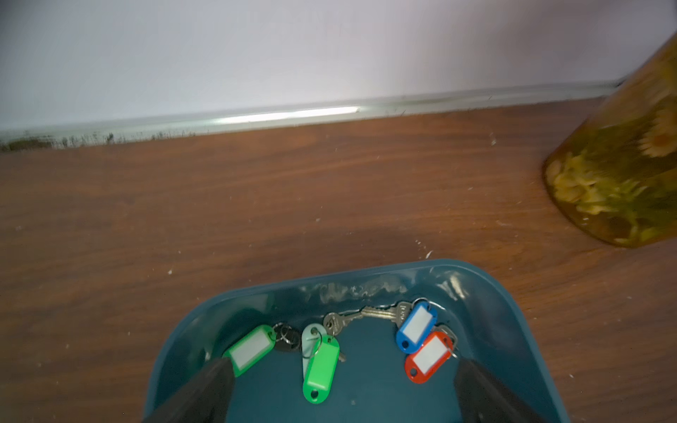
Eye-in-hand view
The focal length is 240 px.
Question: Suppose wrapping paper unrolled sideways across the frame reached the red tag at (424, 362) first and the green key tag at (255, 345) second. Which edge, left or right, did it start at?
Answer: right

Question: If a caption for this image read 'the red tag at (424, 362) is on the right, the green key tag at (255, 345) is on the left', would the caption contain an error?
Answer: no

